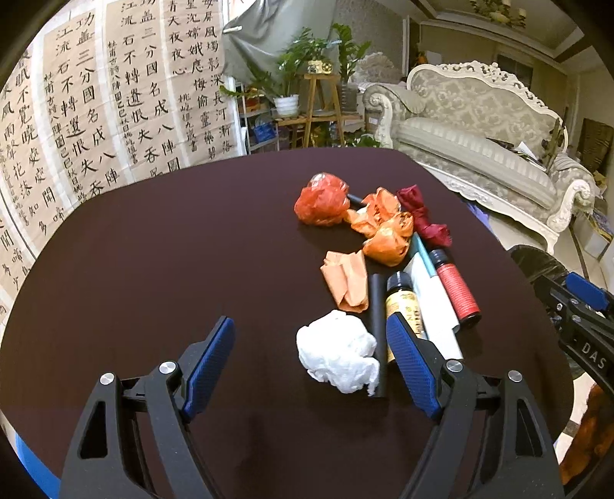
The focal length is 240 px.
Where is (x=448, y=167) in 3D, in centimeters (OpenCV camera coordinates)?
(95.8, -63.0, 133.5)

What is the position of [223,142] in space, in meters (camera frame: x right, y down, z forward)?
(-0.456, -0.611, 1.078)

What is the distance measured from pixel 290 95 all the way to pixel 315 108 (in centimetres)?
19.6

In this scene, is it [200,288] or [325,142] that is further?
[325,142]

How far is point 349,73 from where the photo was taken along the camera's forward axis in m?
1.153

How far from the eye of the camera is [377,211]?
20.5 cm

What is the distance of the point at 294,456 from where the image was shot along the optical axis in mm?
97

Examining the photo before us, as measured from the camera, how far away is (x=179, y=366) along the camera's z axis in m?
0.071

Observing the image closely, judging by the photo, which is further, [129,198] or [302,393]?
[129,198]

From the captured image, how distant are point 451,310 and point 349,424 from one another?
10.3 centimetres

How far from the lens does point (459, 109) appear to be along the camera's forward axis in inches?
55.56

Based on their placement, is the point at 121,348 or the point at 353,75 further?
the point at 353,75

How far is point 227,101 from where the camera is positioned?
0.962 meters

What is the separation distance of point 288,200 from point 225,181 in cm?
12.2

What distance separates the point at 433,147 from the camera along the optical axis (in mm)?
1306

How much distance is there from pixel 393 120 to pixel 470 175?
2.196ft

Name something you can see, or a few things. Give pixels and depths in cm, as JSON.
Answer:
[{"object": "dark table", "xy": [154, 269], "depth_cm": 19.9}, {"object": "red bag ball", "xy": [322, 200], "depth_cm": 21.0}, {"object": "yellow-labelled bottle", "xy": [403, 303], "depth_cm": 14.4}, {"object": "white crumpled tissue", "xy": [338, 353], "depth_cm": 11.2}, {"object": "red-labelled bottle", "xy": [457, 288], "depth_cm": 15.3}, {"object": "folded orange paper", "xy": [345, 280], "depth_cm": 16.8}]

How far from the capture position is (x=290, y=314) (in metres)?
0.166
